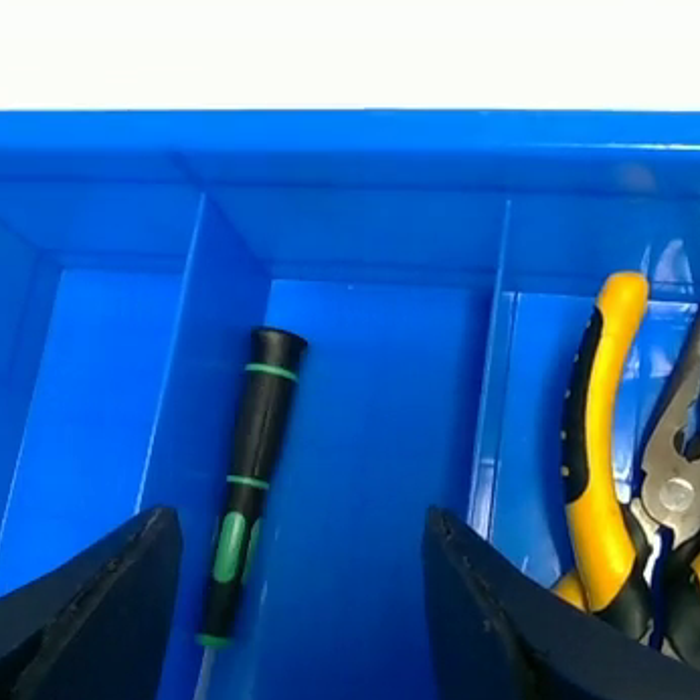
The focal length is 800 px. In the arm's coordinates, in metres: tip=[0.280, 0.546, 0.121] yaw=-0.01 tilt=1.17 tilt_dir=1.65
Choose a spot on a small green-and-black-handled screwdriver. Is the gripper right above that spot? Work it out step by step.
Small green-and-black-handled screwdriver: at (276, 351)
Spot straight below the gripper: (375, 577)
Gap right in the picture ≈ -0.027 m
Gap up in the picture ≈ 0.067 m
Picture right, in the arm's axes = (cos(yaw), sin(yaw)) = (cos(-0.01), sin(-0.01)) = (1.000, -0.010)
Picture up, in the arm's axes = (-sin(yaw), cos(yaw)) = (0.010, 1.000)
Move = gap right × picture right + gap up × picture up = -0.027 × (1.000, -0.010) + 0.067 × (0.010, 1.000) = (-0.026, 0.067) m
Goal = tip + move = (0.280, 0.546) + (-0.026, 0.067) = (0.254, 0.613) m
Distance to move = √((-0.026)² + 0.067²) = 0.072 m
Lined up (within 0.02 m)? 0.072 ≥ 0.02, so no
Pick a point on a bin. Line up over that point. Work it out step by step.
Bin: at (51, 286)
Spot straight below the gripper: (375, 577)
Gap right in the picture ≈ -0.113 m
Gap up in the picture ≈ 0.103 m
Picture right, in the arm's axes = (cos(yaw), sin(yaw)) = (cos(-0.01), sin(-0.01)) = (1.000, -0.010)
Picture up, in the arm's axes = (-sin(yaw), cos(yaw)) = (0.010, 1.000)
Move = gap right × picture right + gap up × picture up = -0.113 × (1.000, -0.010) + 0.103 × (0.010, 1.000) = (-0.112, 0.104) m
Goal = tip + move = (0.280, 0.546) + (-0.112, 0.104) = (0.168, 0.650) m
Distance to move = √((-0.112)² + 0.104²) = 0.153 m
Already lined up (within 0.02 m)? 0.153 ≥ 0.02, so no
